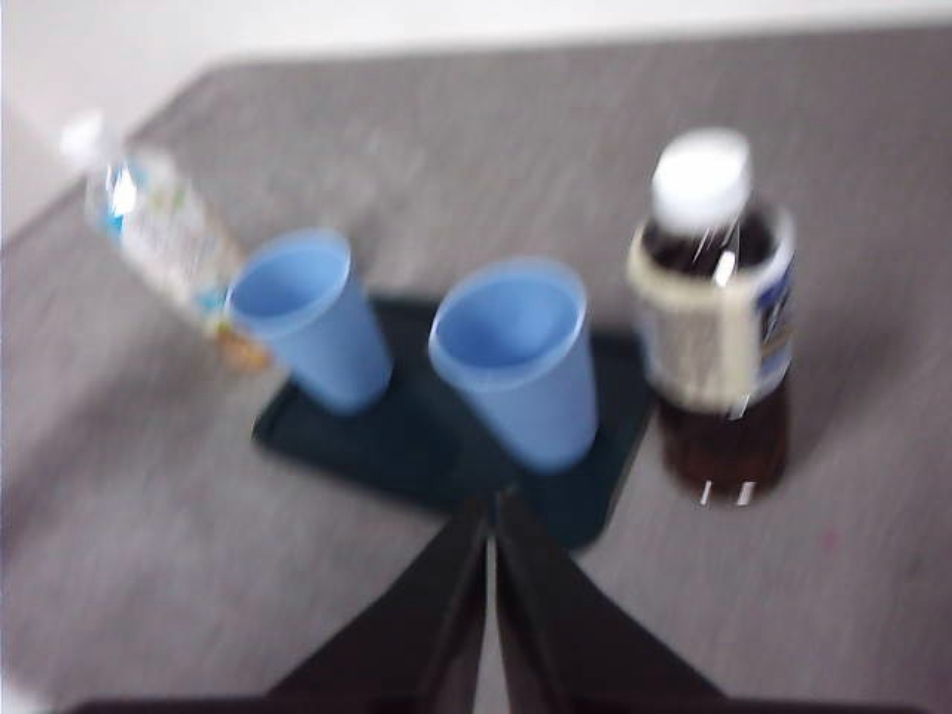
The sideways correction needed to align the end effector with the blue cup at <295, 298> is 131 mm to the left.
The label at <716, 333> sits 161 mm from the gripper's fingertips.
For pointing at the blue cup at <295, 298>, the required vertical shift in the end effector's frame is down.
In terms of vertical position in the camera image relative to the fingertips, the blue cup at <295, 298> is further up.
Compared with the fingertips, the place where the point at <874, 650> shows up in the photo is lower.
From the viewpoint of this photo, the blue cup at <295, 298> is 455 mm away.
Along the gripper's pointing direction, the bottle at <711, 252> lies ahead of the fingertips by 137 mm.
